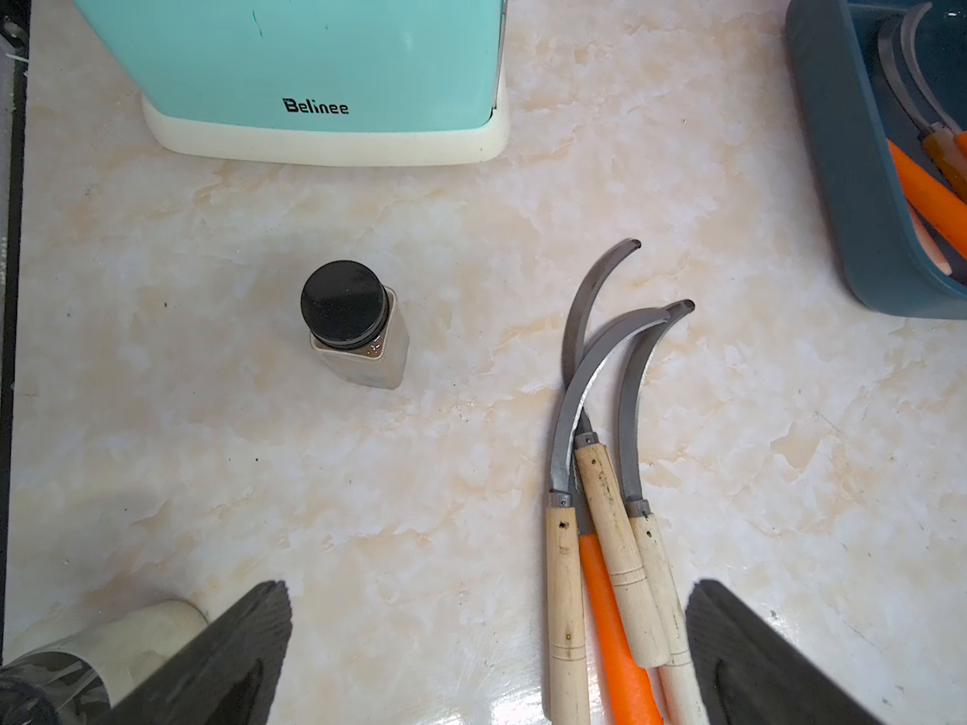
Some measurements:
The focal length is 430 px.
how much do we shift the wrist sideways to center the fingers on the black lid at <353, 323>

Left by 6.5 centimetres.

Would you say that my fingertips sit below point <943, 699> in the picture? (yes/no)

No.

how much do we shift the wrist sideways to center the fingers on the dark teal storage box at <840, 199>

Right by 29.4 centimetres.

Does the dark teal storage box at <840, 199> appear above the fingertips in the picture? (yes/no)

Yes.

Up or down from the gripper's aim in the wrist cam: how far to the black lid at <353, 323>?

Up by 0.9 centimetres.

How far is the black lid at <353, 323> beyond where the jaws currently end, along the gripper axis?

Around 13.8 centimetres.

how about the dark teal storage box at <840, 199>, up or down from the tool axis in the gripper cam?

Up.

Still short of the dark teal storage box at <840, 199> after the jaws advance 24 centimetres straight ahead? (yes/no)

Yes.

